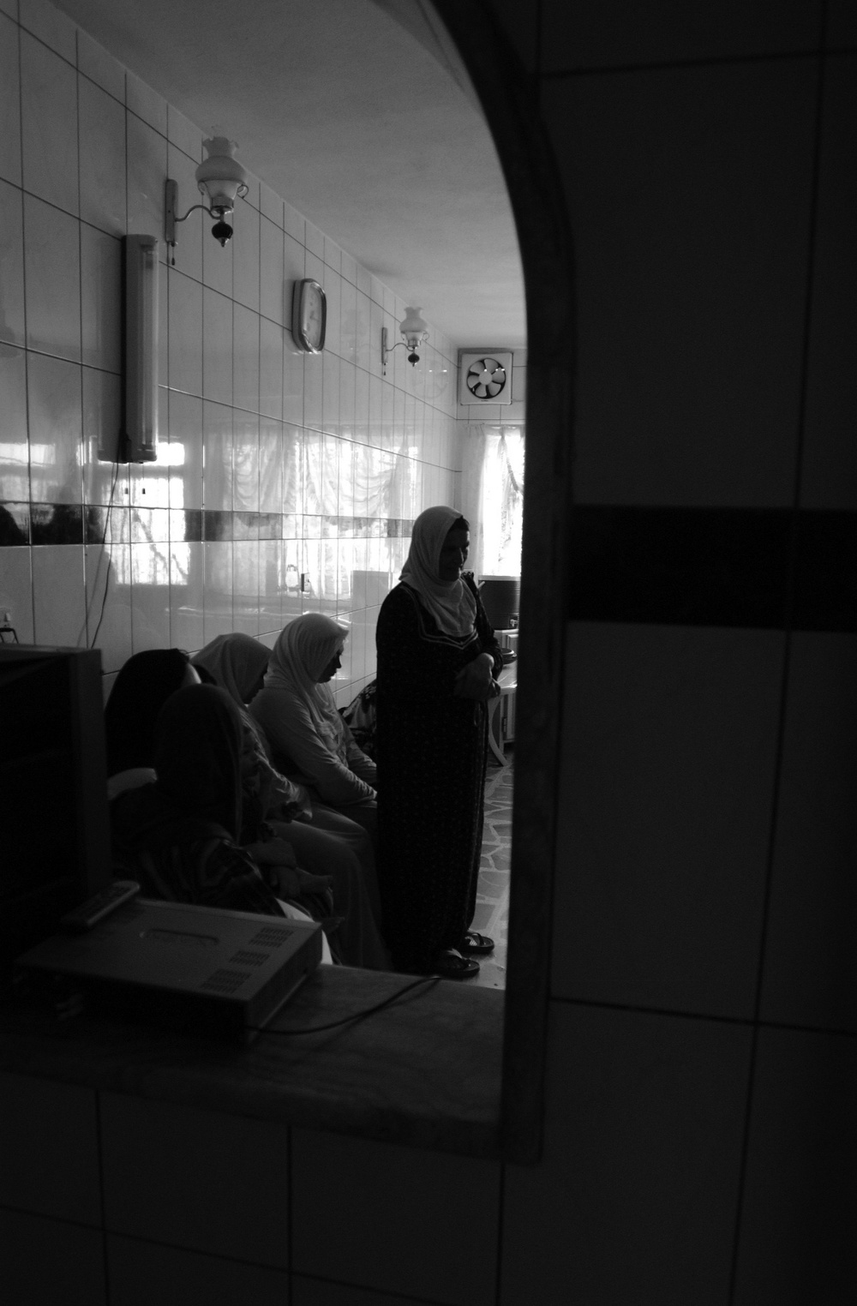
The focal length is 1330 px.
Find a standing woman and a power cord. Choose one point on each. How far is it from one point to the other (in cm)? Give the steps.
Standing woman: pixel (435, 750), depth ≈ 393.3 cm
Power cord: pixel (109, 555), depth ≈ 391.3 cm
Difference across the image ≈ 112.0 cm
Depth difference = 393.3 - 391.3 = 2.0 cm
Distance = sqrt(difference across the image^2 + depth difference^2) = sqrt(112.0^2 + 2.0^2) = 112.0 cm
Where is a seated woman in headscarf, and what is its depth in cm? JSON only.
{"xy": [296, 811], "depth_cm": 402.2}
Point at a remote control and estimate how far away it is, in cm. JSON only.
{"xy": [99, 905], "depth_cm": 219.0}
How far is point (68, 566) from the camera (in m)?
3.711
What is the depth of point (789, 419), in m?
1.829
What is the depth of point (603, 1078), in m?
1.929
